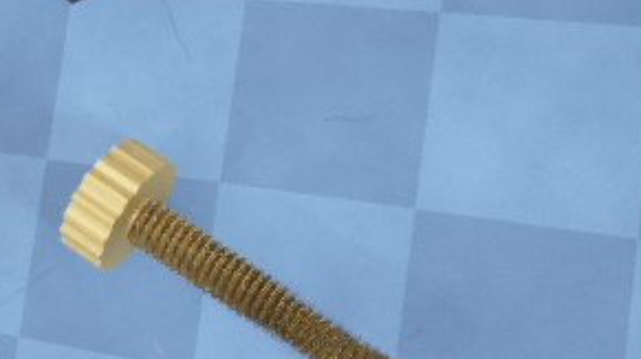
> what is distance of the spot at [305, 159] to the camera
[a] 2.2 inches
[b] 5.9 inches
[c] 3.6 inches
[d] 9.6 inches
[d] 9.6 inches
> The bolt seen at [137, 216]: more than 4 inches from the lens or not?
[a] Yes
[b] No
[a] Yes
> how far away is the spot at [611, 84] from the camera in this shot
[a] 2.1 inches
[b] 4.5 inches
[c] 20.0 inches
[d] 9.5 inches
[d] 9.5 inches
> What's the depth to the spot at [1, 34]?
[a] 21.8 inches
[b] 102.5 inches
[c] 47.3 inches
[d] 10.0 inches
[d] 10.0 inches
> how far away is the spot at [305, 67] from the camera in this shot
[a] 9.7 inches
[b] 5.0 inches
[a] 9.7 inches
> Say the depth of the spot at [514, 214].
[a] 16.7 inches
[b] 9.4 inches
[b] 9.4 inches
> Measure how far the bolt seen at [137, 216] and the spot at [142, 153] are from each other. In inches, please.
0.7 inches
